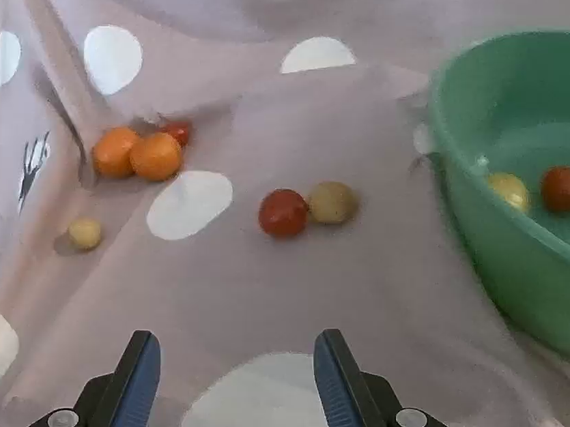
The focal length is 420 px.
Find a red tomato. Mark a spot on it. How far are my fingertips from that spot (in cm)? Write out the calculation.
Where the fingertips would meet: pixel (243, 345), depth ≈ 12.9 cm
Red tomato: pixel (282, 213), depth ≈ 23.3 cm
Ahead = object depth - fingertip depth = 23.3 - 12.9 = 10.4 cm
Right of the fingertips ≈ 2.2 cm
Down from the fingertips ≈ -4.6 cm
Total distance = √(ahead² + right² + down²) = √(10.4² + 2.2² + (-4.6)²) = 11.6 cm
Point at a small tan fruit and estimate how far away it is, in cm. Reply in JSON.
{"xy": [84, 233], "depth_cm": 29.2}
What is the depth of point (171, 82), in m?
0.363
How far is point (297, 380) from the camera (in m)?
0.158
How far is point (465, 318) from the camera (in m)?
0.138
